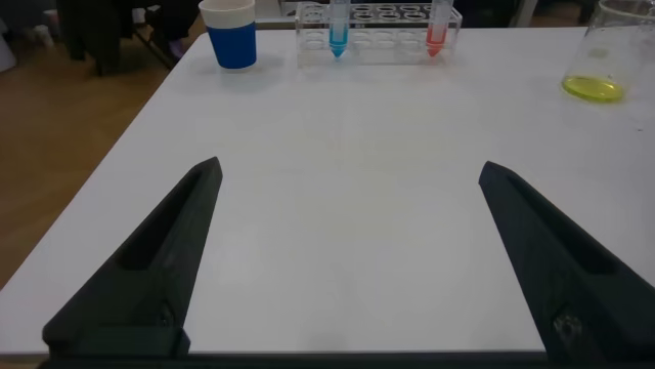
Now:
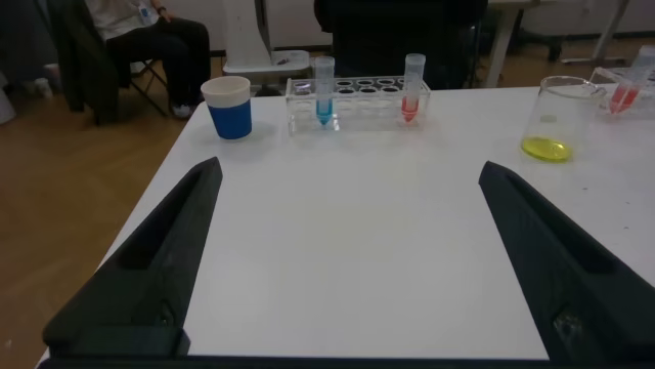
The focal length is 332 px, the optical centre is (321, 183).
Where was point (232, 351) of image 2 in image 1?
[226, 285]
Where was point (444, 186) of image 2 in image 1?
[474, 122]
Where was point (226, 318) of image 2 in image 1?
[220, 250]
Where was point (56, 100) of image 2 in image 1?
[57, 50]
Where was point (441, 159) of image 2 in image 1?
[470, 95]
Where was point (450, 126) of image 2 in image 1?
[480, 63]
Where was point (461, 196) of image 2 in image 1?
[493, 133]
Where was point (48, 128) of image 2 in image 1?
[50, 78]
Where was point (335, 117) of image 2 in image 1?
[350, 47]
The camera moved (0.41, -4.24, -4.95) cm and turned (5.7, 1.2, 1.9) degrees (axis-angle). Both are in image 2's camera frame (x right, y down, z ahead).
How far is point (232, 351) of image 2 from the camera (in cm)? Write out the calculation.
Match in image 1: (226, 285)
Lens distortion: small
Without the rotation = (226, 285) rotated by (-5.7, -1.2, -1.9) degrees = (219, 327)
Shift in y = 327 - 351 = -24 px
Pixels from centre = 327 - 183 = 144 px
Depth = (focal length * move down - pixels from centre * move ahead) / shift = (332 * (-4.24) - 144 * (-4.95)) / (-24) = (-1407.68 - (-712.8)) / (-24) = -694.88 / (-24) = 29.0 cm
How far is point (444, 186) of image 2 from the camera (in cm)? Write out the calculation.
Match in image 1: (474, 122)
Lens distortion: small
Without the rotation = (474, 122) rotated by (-5.7, -1.2, -1.9) degrees = (462, 151)
Shift in y = 151 - 186 = -35 px
Pixels from centre = 151 - 183 = -32 px
Depth = (focal length * move down - pixels from centre * move ahead) / shift = (332 * (-4.24) - (-32) * (-4.95)) / (-35) = (-1407.68 - 158.4) / (-35) = -1566.08 / (-35) = 44.7 cm
